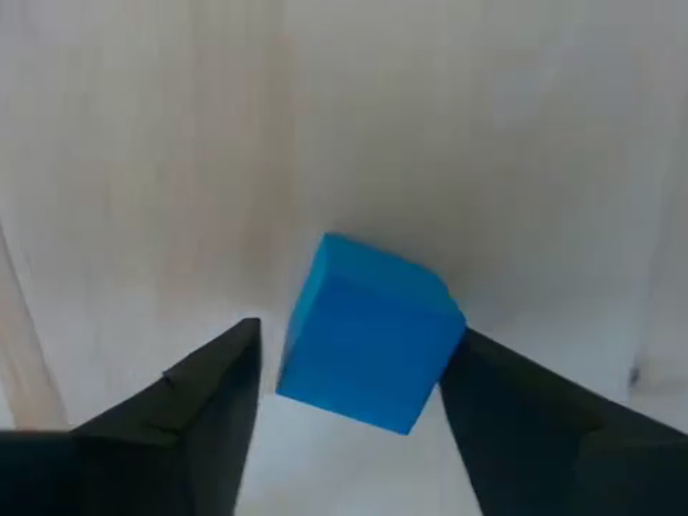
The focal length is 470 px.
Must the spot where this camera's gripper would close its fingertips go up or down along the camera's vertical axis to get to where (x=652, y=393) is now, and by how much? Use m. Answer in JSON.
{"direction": "down", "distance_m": 0.019}

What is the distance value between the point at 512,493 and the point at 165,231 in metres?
0.095

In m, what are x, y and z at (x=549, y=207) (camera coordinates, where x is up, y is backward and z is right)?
(0.013, -0.119, 0.051)

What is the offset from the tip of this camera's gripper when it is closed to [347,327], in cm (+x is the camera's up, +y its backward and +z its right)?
(0.6, 1.6, -0.2)

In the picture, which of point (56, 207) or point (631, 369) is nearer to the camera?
point (56, 207)

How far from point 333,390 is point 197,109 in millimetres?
72

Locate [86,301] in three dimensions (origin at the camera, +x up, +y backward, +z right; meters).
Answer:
(-0.012, -0.121, -0.070)

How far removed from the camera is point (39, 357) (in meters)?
0.126

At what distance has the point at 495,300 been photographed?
0.127 meters

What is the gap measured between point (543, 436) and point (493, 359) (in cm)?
1.9

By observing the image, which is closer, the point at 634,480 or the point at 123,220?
the point at 634,480

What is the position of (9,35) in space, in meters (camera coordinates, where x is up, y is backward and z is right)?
(0.051, -0.100, -0.076)

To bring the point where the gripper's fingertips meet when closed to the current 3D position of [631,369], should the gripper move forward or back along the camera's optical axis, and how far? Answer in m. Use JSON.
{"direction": "forward", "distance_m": 0.026}

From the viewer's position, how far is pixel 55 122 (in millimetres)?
107

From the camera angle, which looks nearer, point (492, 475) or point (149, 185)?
point (492, 475)

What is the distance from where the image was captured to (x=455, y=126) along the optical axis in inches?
4.41

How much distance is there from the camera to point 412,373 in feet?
0.316

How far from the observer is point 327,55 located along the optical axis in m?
0.106

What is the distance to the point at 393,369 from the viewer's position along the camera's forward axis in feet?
0.315

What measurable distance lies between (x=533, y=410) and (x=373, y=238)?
0.198 feet

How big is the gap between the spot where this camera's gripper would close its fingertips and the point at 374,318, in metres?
0.019

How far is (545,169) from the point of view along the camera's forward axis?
0.116 metres

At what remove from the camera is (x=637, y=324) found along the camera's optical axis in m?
0.131

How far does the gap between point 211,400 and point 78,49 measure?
0.289ft

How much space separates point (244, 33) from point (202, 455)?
0.088m

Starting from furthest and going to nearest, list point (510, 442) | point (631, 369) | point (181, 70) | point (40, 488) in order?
point (631, 369) → point (181, 70) → point (510, 442) → point (40, 488)

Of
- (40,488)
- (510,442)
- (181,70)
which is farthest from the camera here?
(181,70)
